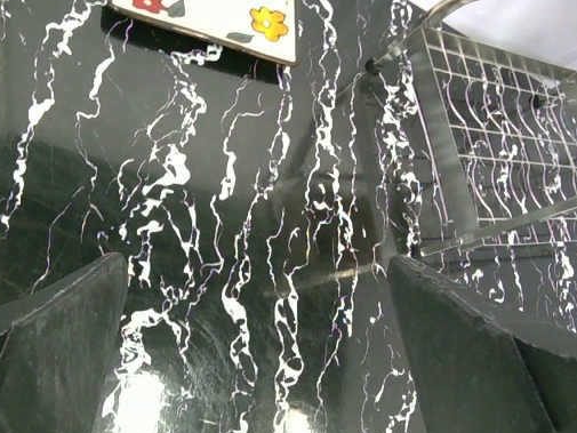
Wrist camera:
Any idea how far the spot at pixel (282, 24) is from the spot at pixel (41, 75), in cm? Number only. 27.2
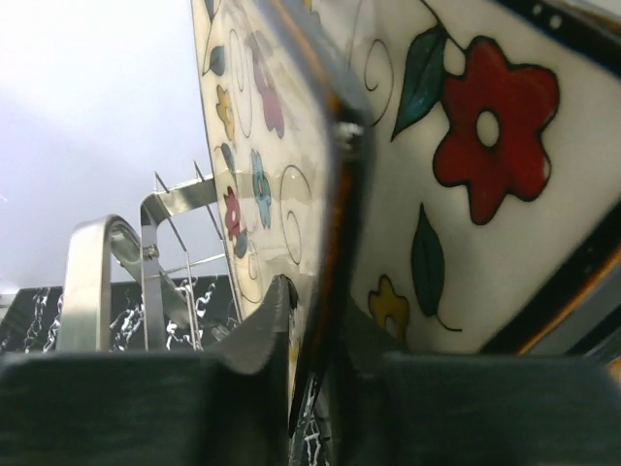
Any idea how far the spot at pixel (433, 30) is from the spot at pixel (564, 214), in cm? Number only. 5.6
